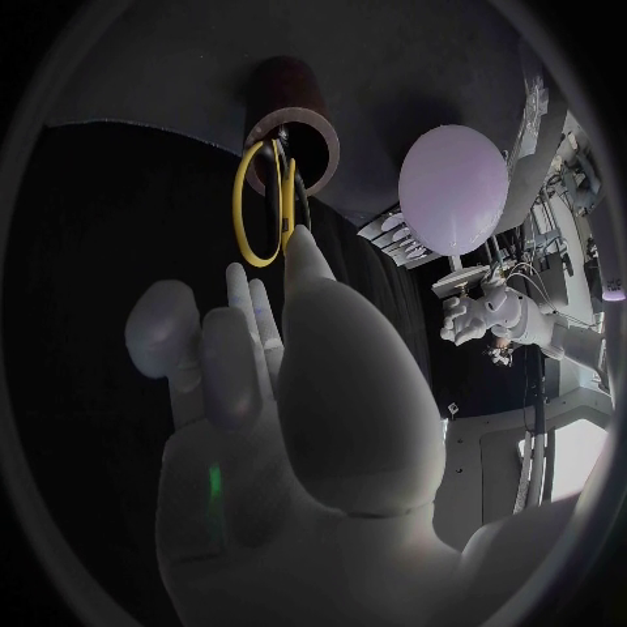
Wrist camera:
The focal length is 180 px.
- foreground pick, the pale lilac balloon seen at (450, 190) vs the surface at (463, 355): The pale lilac balloon seen at (450, 190).
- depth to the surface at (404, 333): 5ft.
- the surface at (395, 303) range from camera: 5ft.
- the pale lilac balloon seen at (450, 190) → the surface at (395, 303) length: 5ft.
